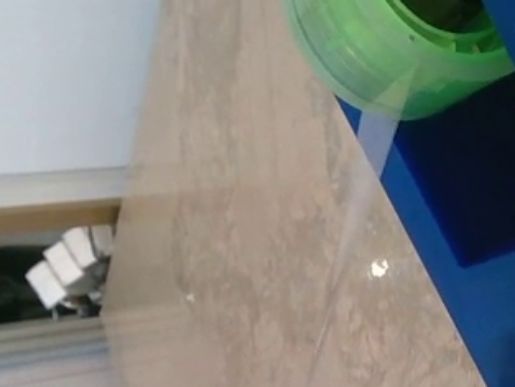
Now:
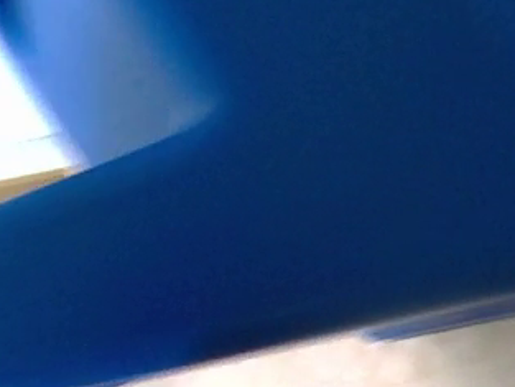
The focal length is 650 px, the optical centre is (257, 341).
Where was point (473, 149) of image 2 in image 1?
out of view
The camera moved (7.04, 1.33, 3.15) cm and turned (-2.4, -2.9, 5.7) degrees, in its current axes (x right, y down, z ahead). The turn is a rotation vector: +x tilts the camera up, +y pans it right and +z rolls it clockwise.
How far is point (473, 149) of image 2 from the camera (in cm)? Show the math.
Match in image 1: out of view, so can't triangulate
Depth ≈ 5.2 cm
